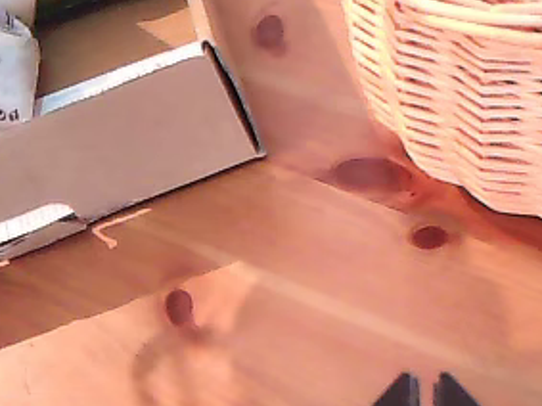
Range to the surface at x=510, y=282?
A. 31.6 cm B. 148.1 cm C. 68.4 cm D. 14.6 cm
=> A
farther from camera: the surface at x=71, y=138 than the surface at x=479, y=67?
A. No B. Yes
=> B
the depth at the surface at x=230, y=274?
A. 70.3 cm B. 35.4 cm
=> B
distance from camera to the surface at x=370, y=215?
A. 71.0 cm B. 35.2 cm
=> B
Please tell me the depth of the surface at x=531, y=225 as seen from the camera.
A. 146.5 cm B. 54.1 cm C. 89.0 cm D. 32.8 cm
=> D
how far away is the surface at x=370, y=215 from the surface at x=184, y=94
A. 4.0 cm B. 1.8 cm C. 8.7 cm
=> C
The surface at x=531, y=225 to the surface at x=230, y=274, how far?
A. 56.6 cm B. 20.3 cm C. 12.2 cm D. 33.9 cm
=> C
